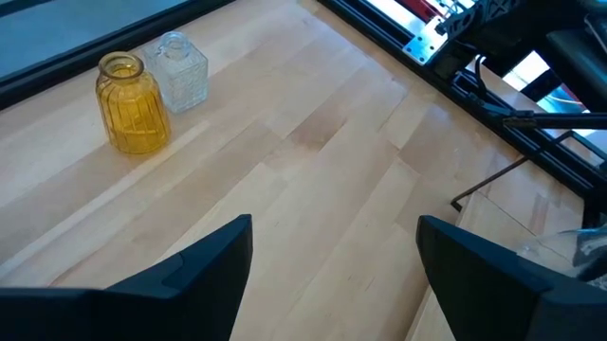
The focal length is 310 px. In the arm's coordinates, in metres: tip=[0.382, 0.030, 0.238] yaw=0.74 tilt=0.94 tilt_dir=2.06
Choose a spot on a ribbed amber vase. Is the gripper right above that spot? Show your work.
Ribbed amber vase: at (136, 119)
Going straight down, the gripper lands at: (240, 313)
Error right in the image ≈ -0.132 m
Error up in the image ≈ 0.170 m
Image right, in the arm's axes = (cos(yaw), sin(yaw)) = (cos(0.74), sin(0.74)) = (0.738, 0.674)
Image up, in the arm's axes = (-sin(yaw), cos(yaw)) = (-0.674, 0.738)
Move = error right × image right + error up × image up = -0.132 × (0.738, 0.674) + 0.170 × (-0.674, 0.738) = (-0.212, 0.036) m
New position = tip + move = (0.382, 0.030) + (-0.212, 0.036) = (0.170, 0.066) m
Distance to move = √((-0.212)² + 0.036²) = 0.215 m
Lined up (within 0.02 m)? 0.215 ≥ 0.02, so no
